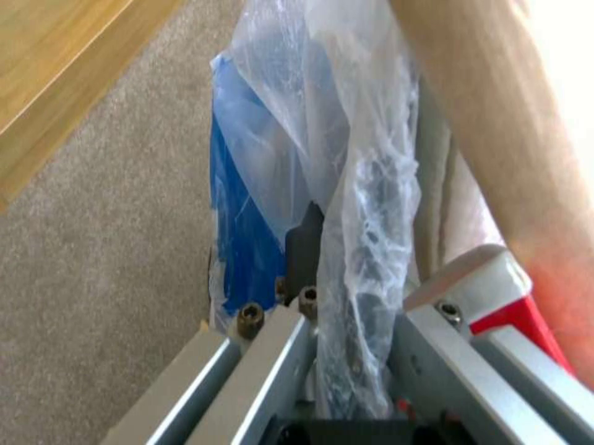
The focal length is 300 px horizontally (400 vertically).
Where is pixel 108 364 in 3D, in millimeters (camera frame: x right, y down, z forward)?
(-228, 128, 363)

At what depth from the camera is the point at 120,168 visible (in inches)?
16.61

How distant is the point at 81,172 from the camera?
0.399 meters

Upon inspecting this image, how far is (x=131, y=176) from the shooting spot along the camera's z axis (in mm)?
426

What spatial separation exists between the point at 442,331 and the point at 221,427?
60 mm

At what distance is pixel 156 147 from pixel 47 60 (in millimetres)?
143

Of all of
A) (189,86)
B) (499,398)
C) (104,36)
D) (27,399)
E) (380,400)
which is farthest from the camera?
(189,86)

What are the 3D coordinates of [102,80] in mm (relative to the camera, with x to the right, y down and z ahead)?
(-272, -152, 419)

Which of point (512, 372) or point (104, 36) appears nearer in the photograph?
point (512, 372)

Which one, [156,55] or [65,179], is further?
[156,55]

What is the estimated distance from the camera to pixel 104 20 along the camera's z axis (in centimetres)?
41.0

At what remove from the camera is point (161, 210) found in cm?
43.4

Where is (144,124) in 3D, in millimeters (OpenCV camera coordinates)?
(-229, -113, 452)

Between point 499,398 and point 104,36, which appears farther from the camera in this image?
point 104,36

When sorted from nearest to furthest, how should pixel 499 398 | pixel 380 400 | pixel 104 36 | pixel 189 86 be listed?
pixel 499 398 < pixel 380 400 < pixel 104 36 < pixel 189 86

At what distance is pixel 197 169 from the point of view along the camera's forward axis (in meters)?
0.474

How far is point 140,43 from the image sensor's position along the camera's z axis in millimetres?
466

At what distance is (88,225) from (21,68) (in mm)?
148

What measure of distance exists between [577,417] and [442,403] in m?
0.026

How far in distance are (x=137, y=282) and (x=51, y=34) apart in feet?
0.830

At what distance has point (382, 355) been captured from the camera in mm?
91

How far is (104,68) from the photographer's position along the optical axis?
0.412 meters

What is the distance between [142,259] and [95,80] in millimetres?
194
